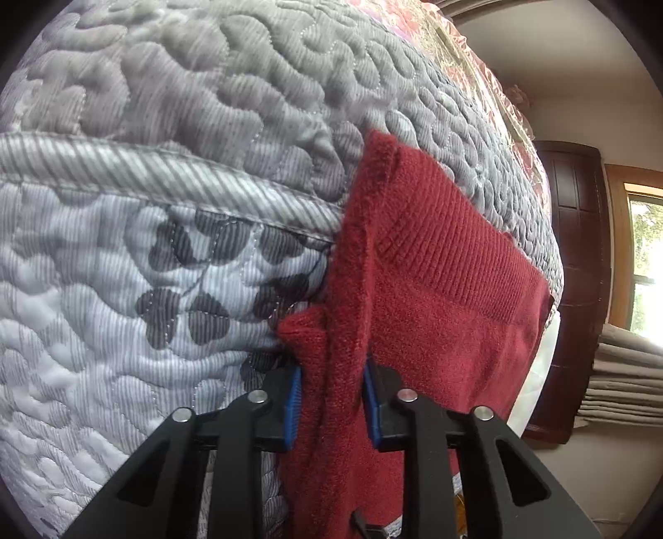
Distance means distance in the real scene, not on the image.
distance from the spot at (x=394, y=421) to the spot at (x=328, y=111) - 4.8 in
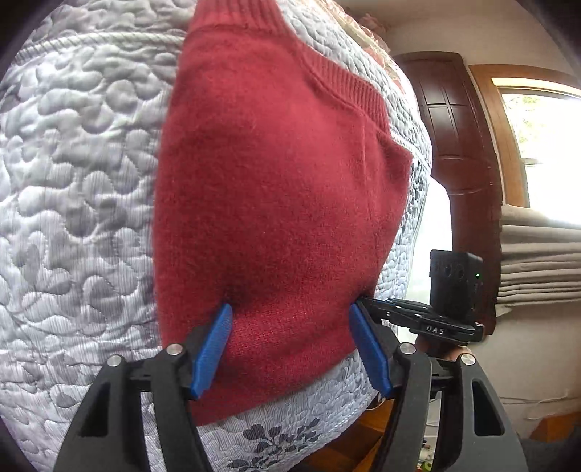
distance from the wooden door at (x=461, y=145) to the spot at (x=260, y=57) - 52.7 in
